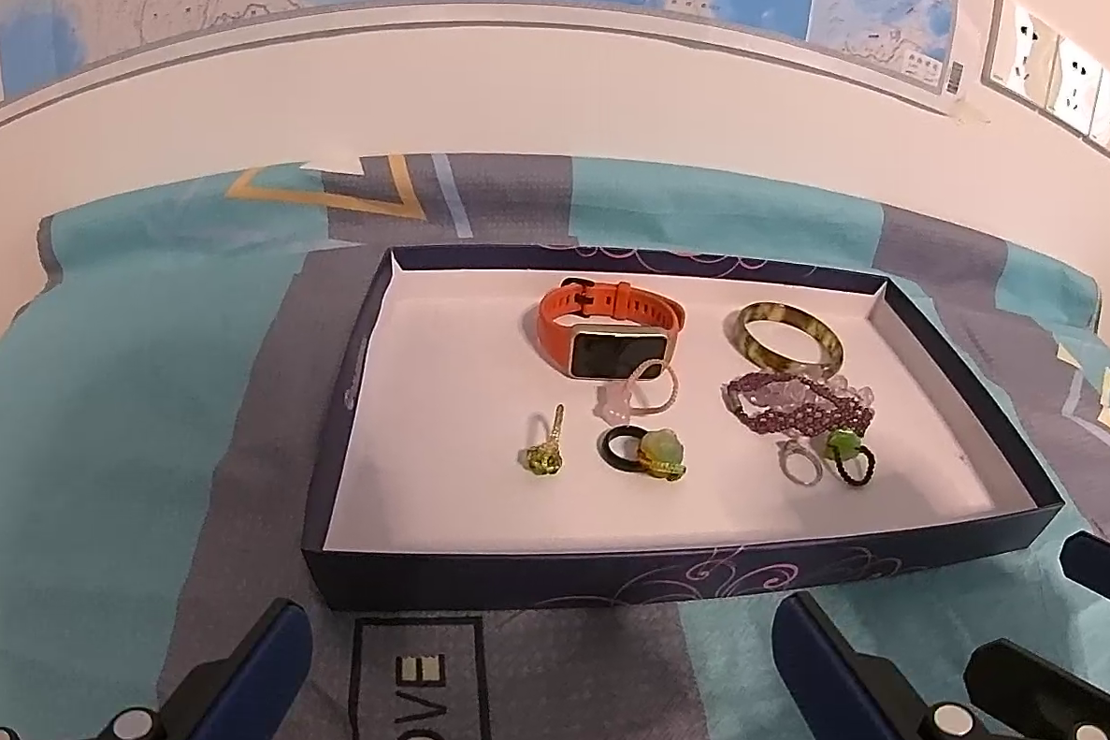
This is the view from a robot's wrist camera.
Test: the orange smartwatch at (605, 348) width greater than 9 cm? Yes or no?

No

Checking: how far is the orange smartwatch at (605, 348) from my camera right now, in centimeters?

24.2 cm

